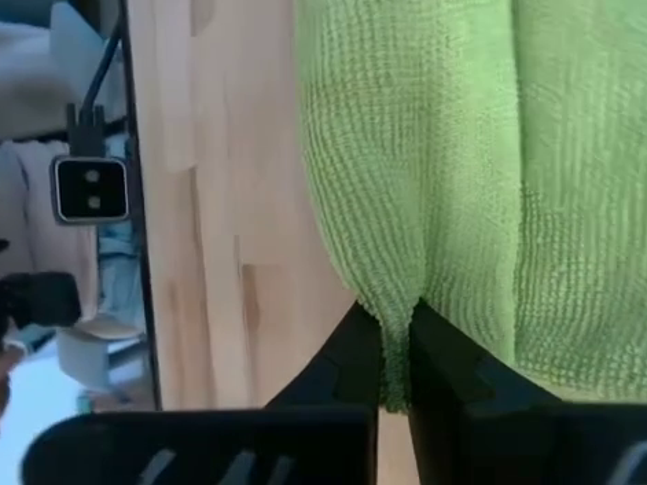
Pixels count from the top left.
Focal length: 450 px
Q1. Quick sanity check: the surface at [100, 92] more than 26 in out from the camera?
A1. No

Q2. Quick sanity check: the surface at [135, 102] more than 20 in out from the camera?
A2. No

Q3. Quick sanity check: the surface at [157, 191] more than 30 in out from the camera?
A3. No

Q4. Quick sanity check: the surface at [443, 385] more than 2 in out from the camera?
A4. Yes

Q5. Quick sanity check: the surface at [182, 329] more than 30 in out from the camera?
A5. No

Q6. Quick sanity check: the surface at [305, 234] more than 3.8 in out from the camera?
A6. Yes

